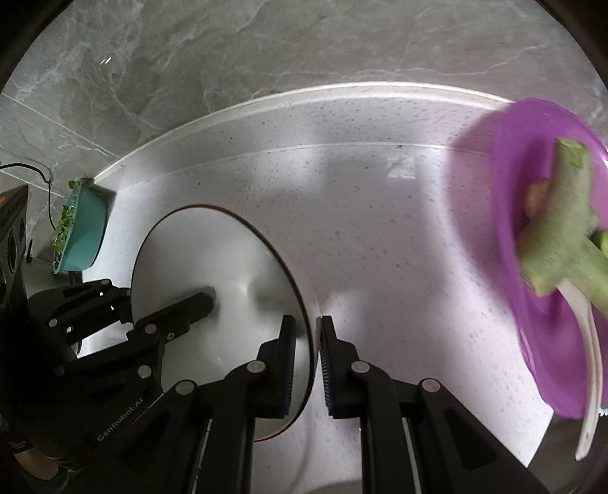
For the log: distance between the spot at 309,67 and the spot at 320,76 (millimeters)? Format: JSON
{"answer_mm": 12}
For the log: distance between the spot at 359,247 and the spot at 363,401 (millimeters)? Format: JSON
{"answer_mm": 122}
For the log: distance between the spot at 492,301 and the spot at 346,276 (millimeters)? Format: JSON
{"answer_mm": 118}
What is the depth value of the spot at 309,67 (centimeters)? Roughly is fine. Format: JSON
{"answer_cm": 12}
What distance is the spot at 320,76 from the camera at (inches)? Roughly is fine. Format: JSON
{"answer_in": 5}
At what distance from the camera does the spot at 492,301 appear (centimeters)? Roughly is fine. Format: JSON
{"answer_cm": 13}
